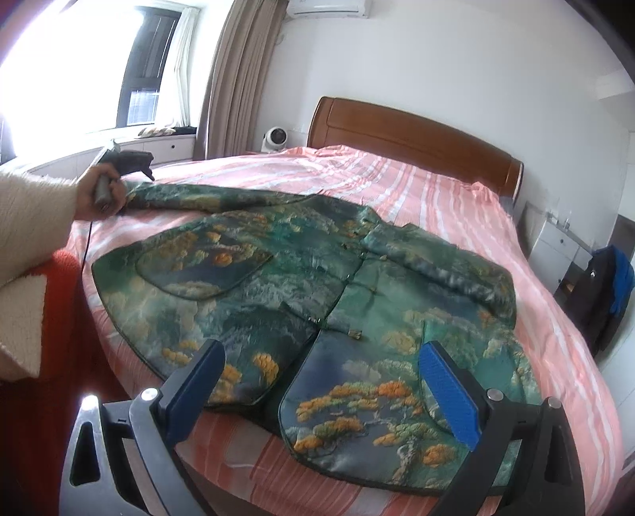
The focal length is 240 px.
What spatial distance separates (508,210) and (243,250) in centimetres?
185.8

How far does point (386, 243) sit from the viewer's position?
1.310 ft

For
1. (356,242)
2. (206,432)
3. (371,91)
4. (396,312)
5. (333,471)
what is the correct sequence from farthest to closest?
1. (371,91)
2. (356,242)
3. (396,312)
4. (206,432)
5. (333,471)

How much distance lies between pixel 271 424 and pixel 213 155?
249.1cm

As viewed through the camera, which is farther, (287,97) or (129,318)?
(287,97)

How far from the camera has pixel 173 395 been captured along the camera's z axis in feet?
0.208

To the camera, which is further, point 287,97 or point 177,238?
point 287,97

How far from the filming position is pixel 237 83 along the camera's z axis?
5.855ft

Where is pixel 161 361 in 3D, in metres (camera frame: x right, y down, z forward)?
(-0.130, 0.072, 0.157)

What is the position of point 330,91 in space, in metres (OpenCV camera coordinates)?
(0.085, -1.707, 1.828)

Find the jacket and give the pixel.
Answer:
[277,286]

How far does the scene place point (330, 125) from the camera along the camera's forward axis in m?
1.861

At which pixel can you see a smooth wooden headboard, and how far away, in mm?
[412, 134], 1612 mm

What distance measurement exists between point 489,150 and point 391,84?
995mm

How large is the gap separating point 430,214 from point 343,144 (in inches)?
50.04

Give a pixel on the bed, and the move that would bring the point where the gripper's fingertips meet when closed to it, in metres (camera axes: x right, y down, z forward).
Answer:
(417, 190), offset (0.594, -0.547, 1.248)

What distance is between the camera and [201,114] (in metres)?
1.757

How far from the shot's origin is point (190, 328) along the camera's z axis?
0.189 meters

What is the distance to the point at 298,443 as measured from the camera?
0.124m

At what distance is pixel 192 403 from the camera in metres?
0.071
